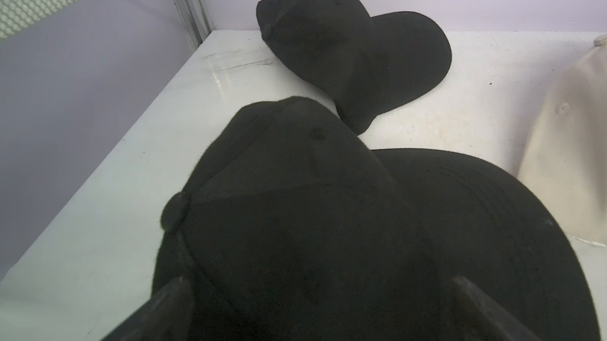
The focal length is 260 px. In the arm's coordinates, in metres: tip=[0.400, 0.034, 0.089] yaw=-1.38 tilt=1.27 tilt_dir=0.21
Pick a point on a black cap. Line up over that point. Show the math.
Black cap: at (376, 61)
Where the gripper would land: (333, 340)
Error right in the picture: about 0.050 m
Error up in the picture: about 0.193 m
Picture right, in the arm's axes = (cos(yaw), sin(yaw)) = (cos(-1.38), sin(-1.38)) = (0.190, -0.982)
Picture up, in the arm's axes = (-sin(yaw), cos(yaw)) = (0.982, 0.190)
Move = error right * picture right + error up * picture up = 0.050 * (0.190, -0.982) + 0.193 * (0.982, 0.190) = (0.199, -0.012) m
Target = tip + move = (0.400, 0.034) + (0.199, -0.012) = (0.599, 0.022) m
Distance to move = sqrt(0.199^2 + (-0.012)^2) = 0.199 m
Lined up to begin with (within 0.02 m)? 0.199 >= 0.02, so no
